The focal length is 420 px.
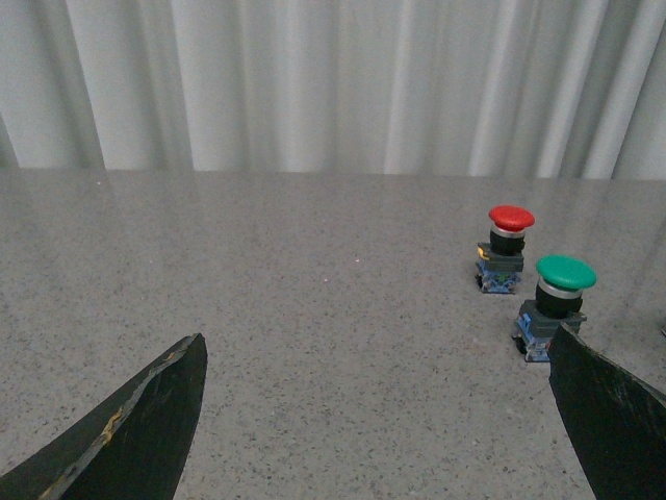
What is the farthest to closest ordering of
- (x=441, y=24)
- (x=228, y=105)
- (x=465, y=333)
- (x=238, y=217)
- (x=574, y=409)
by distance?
(x=228, y=105) → (x=441, y=24) → (x=238, y=217) → (x=465, y=333) → (x=574, y=409)

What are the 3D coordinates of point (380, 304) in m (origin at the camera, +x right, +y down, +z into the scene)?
(0.042, 0.043, 0.370)

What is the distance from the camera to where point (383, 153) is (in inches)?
26.46

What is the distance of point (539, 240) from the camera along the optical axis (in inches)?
19.05

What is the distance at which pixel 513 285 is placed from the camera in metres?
0.383

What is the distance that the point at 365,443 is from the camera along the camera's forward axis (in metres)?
0.248

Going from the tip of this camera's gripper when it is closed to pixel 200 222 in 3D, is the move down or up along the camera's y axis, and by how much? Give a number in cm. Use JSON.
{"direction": "up", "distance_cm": 6.4}

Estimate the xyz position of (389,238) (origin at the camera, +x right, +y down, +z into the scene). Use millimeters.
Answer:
(66, -21, 485)

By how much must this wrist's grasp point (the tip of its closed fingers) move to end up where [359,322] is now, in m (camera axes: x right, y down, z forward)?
(0.014, 0.034, 0.247)

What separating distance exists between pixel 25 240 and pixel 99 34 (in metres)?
0.325

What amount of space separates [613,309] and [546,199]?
10.65 inches

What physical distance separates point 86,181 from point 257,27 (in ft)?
1.155

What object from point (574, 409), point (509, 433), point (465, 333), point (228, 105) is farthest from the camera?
point (228, 105)

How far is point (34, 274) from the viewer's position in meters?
0.408

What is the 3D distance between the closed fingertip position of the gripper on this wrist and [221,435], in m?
0.190

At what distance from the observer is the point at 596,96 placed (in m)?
0.641

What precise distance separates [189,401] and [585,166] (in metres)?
0.773

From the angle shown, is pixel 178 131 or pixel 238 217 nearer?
pixel 238 217

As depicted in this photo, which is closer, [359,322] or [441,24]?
[359,322]

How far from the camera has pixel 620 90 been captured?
619 millimetres

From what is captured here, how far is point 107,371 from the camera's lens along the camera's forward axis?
11.67 inches

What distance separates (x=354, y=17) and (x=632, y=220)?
46.9cm

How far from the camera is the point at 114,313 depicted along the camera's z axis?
1.168 feet

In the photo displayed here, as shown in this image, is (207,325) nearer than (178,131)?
Yes

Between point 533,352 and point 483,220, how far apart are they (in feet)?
0.847

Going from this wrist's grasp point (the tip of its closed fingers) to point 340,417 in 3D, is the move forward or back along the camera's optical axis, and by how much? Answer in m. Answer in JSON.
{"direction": "forward", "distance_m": 0.163}

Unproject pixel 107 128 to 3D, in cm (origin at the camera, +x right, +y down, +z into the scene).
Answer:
(-35.8, -20.3, 65.6)
